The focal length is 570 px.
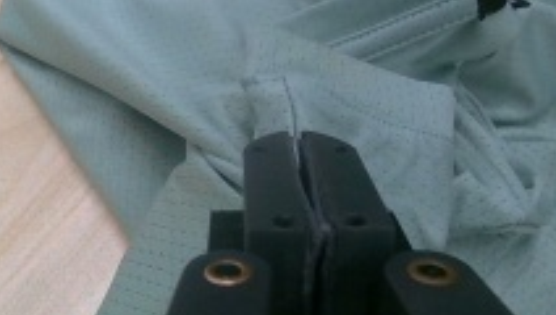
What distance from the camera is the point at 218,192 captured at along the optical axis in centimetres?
13.8

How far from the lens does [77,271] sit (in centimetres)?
14.9

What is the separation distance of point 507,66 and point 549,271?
66mm

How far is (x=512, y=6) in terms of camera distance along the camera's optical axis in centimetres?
19.2

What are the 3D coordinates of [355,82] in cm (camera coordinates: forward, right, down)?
(15.7, 2.1, -2.0)

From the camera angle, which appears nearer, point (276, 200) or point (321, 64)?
point (276, 200)

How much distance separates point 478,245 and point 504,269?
0.010 metres

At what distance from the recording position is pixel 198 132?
5.89 inches

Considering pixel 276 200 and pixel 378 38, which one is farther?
pixel 378 38

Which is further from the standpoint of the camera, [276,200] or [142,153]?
[142,153]

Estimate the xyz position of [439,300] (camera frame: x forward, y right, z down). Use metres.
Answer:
(0.066, 0.018, 0.016)

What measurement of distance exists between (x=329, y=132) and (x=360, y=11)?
49mm

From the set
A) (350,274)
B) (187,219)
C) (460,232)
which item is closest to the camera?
(350,274)

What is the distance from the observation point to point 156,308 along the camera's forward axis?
0.128 metres

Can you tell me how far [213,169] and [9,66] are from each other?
0.292ft

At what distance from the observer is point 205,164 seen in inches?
5.71

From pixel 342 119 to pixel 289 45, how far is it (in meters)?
0.030

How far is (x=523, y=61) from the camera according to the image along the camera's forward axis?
0.628 ft

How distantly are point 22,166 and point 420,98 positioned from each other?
0.116 m

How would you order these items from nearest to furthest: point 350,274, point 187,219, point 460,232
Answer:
point 350,274
point 187,219
point 460,232

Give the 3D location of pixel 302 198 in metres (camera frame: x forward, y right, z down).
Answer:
(0.088, 0.004, 0.006)

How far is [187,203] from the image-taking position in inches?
5.59

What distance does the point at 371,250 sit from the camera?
0.252 feet
